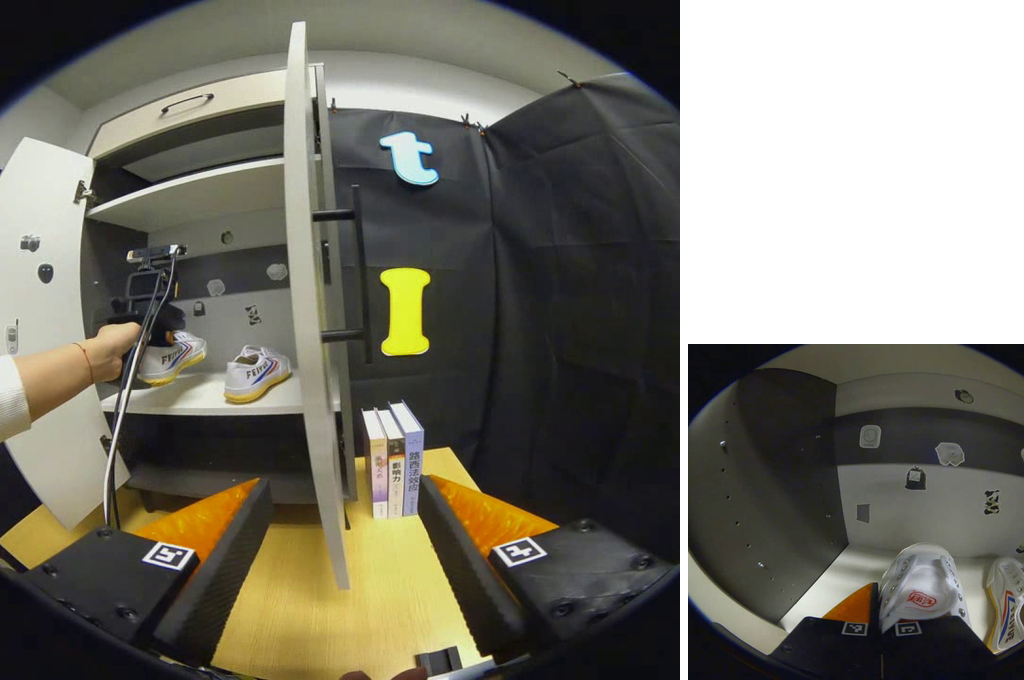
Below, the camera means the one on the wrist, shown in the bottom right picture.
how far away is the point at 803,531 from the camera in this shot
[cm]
around 22.5 centimeters
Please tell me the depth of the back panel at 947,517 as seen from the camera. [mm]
around 237 millimeters
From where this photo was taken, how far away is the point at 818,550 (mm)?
around 262 millimeters
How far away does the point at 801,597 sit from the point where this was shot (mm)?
around 208 millimeters
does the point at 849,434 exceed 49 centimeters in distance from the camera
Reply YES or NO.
NO
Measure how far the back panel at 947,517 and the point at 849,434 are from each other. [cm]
around 25.2 centimeters
